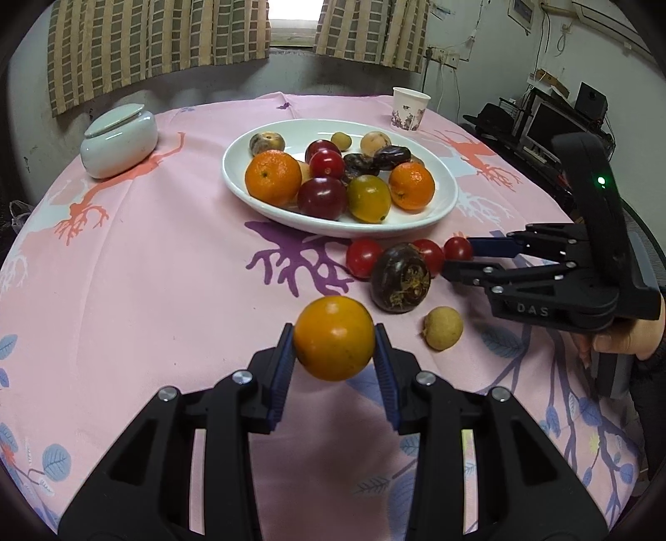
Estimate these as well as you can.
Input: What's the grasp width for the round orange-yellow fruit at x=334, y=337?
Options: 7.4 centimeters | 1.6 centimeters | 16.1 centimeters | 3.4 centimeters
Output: 3.4 centimeters
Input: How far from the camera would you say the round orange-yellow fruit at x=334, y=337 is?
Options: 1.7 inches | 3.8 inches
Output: 3.8 inches
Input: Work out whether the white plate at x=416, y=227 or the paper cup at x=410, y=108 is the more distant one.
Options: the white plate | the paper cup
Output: the paper cup
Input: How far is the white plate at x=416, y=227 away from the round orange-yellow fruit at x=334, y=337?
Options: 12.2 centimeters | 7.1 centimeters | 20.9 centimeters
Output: 12.2 centimeters
